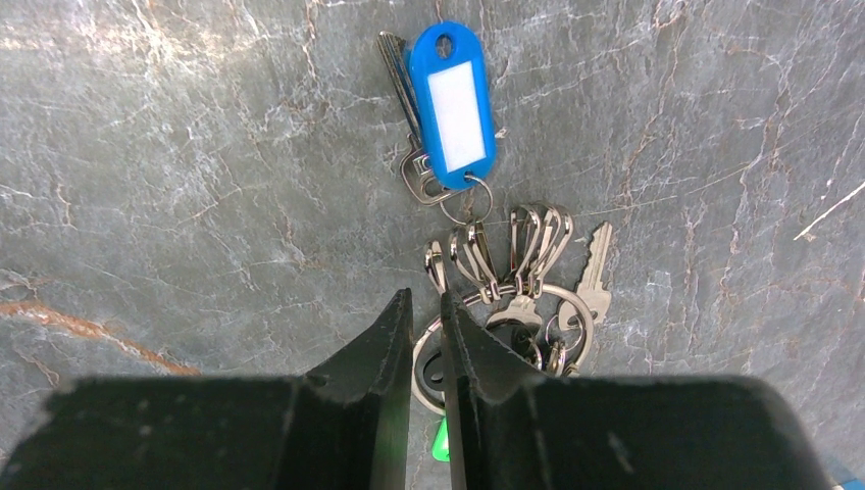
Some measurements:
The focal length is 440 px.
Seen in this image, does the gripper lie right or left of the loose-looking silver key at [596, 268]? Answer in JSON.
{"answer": "left"}
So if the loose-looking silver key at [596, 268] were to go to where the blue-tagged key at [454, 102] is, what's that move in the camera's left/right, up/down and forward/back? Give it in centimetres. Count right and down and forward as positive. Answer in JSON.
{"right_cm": -6.0, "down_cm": -5.0, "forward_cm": -5.3}
